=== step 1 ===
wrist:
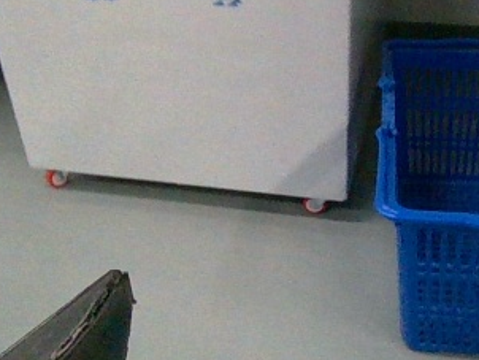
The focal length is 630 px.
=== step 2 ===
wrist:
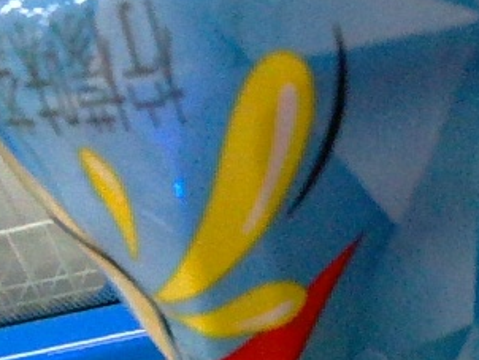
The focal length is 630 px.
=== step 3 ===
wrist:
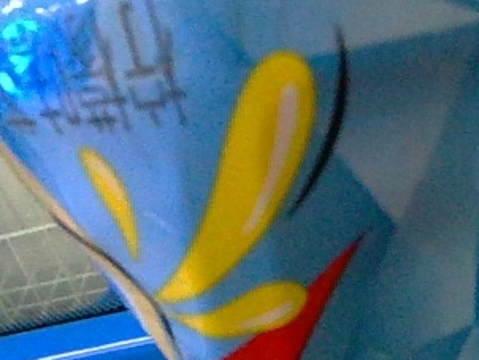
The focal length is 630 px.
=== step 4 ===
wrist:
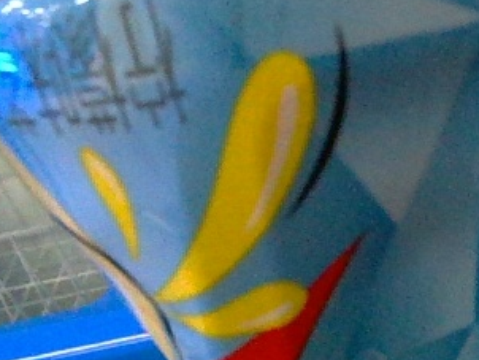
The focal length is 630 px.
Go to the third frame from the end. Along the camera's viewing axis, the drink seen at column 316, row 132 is 5 cm out.
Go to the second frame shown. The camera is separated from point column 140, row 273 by 6 cm.
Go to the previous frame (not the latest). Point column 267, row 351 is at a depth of 6 cm.
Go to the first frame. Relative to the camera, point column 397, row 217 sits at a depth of 64 cm.
